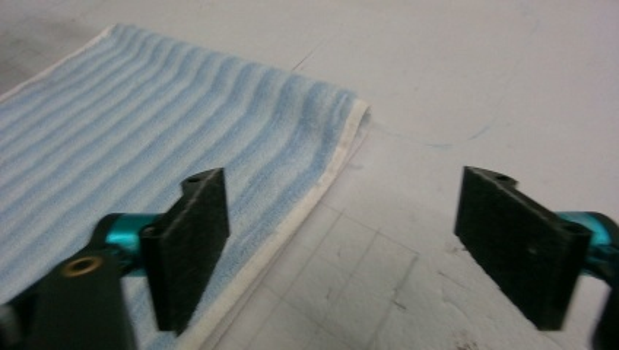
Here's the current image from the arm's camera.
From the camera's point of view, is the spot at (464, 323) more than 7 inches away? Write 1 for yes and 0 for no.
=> 0
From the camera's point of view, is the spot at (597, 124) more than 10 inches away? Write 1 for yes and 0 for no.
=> 0
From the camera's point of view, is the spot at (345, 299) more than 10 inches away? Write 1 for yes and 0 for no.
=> 0
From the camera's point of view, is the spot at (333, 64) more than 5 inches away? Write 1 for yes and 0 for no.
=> 1
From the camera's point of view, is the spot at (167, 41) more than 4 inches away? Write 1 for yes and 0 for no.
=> 1
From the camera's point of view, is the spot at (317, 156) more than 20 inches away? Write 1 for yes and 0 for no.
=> 0
